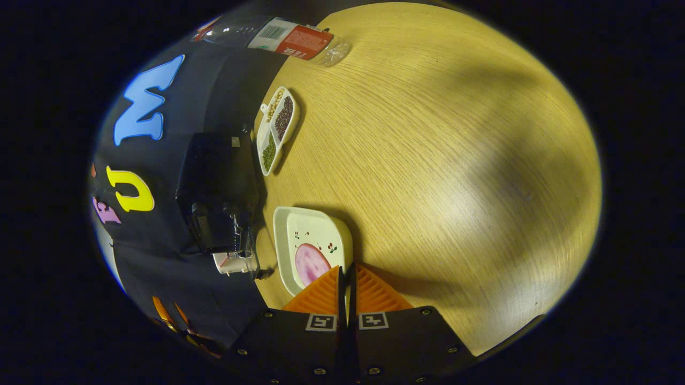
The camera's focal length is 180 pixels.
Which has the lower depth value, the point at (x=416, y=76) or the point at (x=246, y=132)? The point at (x=416, y=76).
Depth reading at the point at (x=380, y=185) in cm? 12.1 cm.
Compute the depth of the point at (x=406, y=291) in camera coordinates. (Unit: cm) 10.3 cm.
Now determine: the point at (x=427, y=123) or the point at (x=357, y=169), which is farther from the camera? The point at (x=357, y=169).
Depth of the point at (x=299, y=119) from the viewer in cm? 21.0 cm.
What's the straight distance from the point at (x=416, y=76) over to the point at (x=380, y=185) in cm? 10.2 cm.
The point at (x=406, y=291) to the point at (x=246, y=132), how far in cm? 54.0 cm.
